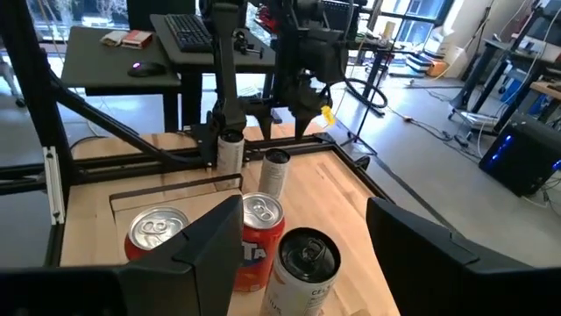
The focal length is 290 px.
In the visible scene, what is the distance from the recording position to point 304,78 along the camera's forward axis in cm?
48.9

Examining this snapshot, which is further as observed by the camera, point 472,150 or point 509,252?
point 472,150

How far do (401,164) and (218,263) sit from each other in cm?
286.2

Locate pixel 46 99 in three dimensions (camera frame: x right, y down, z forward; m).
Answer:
(-0.436, -0.106, 0.511)

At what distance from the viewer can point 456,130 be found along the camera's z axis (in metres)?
3.613

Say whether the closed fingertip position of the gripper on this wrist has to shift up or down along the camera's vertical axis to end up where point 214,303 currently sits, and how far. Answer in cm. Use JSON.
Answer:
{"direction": "down", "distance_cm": 1.8}

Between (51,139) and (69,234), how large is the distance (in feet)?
0.630

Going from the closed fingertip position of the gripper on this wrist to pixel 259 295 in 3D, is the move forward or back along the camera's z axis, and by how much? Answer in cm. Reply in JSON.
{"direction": "forward", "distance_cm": 25.1}

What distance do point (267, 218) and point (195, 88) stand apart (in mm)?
904

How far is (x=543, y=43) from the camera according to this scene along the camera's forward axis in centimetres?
284.8

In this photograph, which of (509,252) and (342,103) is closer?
(509,252)

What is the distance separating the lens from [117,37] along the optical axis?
1.220m

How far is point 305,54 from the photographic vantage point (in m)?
0.442

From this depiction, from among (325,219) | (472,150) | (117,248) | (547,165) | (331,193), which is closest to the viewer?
(117,248)

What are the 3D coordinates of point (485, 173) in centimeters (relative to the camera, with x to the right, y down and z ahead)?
(202.7, 15.6, 286.5)

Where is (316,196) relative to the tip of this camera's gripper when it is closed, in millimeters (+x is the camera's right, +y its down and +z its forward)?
(73, 84, 654)

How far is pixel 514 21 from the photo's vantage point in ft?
16.372

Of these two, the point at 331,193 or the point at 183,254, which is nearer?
the point at 183,254

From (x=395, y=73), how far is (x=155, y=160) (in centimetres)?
522.9

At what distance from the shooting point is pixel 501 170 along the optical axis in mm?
2781

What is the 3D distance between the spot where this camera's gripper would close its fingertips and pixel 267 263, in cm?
24.5

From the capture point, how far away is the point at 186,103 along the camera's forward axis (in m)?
1.106

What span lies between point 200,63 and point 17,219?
1.220 meters

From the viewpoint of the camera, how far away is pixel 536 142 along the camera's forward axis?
2.508 metres

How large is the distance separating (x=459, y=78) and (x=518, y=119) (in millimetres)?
3333

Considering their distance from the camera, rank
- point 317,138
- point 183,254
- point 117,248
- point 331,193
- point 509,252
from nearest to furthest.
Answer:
point 183,254
point 117,248
point 331,193
point 317,138
point 509,252

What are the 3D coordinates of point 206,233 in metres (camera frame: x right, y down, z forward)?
(-0.020, 0.019, 0.073)
